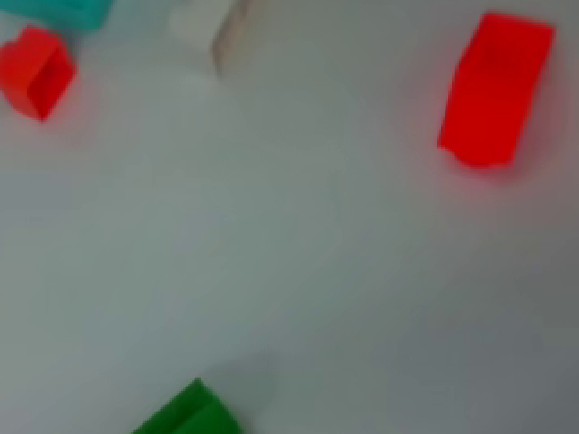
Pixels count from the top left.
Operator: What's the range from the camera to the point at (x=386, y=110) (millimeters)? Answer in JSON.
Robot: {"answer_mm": 249}
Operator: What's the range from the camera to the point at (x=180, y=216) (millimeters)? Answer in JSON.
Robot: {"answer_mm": 243}
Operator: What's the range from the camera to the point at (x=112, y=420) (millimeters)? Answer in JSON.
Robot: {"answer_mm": 227}
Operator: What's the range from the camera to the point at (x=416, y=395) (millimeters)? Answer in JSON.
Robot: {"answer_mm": 224}
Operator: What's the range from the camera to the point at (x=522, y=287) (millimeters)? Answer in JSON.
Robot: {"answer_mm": 231}
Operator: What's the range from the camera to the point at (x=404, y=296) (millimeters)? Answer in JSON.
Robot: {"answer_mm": 232}
